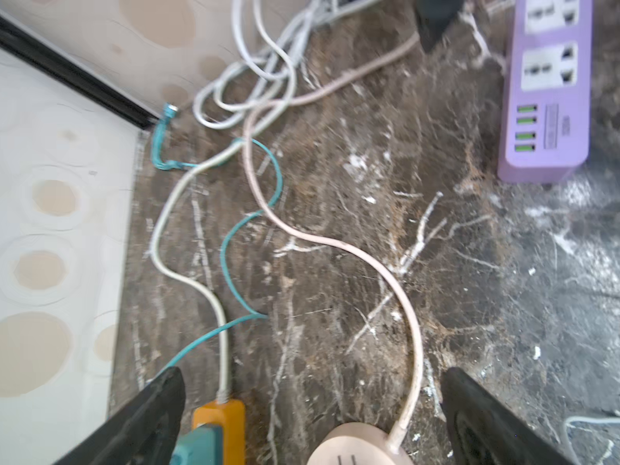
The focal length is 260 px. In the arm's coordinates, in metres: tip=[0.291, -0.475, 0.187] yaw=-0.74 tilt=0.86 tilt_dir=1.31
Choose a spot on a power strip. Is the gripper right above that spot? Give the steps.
Power strip: pixel (543, 152)
Going straight down, the gripper lands at: (398, 339)
Error right in the picture: about 0.122 m
Error up in the picture: about 0.129 m
Picture right, in the arm's axes = (cos(yaw), sin(yaw)) = (cos(-0.74), sin(-0.74)) = (0.738, -0.674)
Picture up, in the arm's axes = (-sin(yaw), cos(yaw)) = (0.674, 0.738)
Move = error right * picture right + error up * picture up = 0.122 * (0.738, -0.674) + 0.129 * (0.674, 0.738) = (0.177, 0.013) m
New position = tip + move = (0.291, -0.475) + (0.177, 0.013) = (0.468, -0.462) m
Length of the move = sqrt(0.177^2 + 0.013^2) = 0.177 m
Lined up (within 0.02 m)? 0.177 >= 0.02, so no
